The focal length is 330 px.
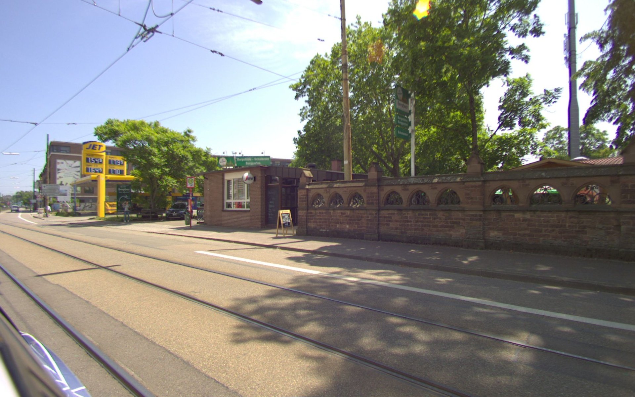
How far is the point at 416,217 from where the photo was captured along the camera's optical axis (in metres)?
11.1

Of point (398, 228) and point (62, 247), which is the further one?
point (62, 247)

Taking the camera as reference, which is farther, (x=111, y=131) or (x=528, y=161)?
(x=111, y=131)

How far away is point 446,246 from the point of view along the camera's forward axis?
10.4 metres

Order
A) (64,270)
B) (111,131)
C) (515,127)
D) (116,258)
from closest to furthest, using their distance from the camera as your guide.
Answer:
(64,270)
(116,258)
(515,127)
(111,131)

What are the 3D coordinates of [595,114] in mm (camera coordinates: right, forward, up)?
(11936, 13902, 3399)

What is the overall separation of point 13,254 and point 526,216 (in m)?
16.1

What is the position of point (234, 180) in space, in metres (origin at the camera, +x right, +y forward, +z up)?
(-4.68, 19.93, 0.99)

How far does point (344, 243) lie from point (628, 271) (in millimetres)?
8019

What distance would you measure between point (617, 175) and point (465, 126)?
21.9ft

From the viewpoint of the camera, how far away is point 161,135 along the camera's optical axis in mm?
30765

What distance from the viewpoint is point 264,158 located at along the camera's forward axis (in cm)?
2016

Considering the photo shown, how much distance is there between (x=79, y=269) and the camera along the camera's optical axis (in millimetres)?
8306

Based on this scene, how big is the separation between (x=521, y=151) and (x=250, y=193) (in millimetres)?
13517

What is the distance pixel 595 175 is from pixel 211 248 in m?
12.2

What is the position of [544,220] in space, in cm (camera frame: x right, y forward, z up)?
(617, 877, -60)

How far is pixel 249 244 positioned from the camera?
1362cm

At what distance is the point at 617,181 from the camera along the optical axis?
25.9 ft

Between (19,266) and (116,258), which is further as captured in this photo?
(116,258)

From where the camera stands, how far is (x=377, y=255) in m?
10.2

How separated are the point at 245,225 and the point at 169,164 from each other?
1373 centimetres

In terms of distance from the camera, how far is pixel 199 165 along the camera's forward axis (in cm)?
3238

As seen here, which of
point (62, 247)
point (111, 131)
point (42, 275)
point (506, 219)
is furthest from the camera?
point (111, 131)
